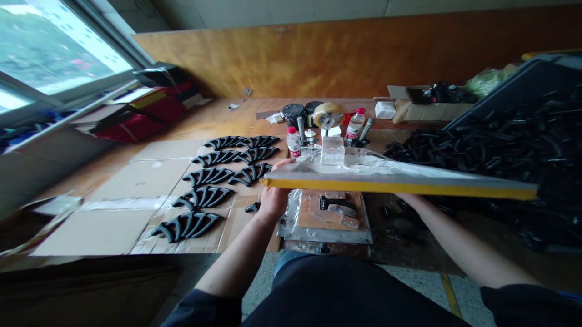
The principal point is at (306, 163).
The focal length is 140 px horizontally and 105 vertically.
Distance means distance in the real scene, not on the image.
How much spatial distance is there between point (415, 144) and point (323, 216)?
0.655 m

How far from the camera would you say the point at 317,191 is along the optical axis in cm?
49.6

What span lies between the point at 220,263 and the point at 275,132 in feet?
2.628

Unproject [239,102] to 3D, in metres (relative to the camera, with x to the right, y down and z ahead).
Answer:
(-0.567, -0.689, 1.207)

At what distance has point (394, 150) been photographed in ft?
2.208

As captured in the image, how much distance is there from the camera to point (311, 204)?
46.0 centimetres

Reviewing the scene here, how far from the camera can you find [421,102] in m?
0.695

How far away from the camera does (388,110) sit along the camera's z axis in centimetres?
85.2

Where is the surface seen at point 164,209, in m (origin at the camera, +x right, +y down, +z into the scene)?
(-0.560, 0.245, 0.561)

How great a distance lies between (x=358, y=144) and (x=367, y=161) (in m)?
0.132

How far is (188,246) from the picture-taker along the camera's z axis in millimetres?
463

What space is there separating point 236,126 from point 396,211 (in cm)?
107.1

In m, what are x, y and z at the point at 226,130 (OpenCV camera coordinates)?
(-0.527, -0.287, 0.938)

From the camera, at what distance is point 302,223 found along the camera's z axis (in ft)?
1.394

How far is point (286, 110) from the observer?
755mm

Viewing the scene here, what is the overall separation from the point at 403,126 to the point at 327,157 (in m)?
0.793

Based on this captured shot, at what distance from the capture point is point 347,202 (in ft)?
1.472
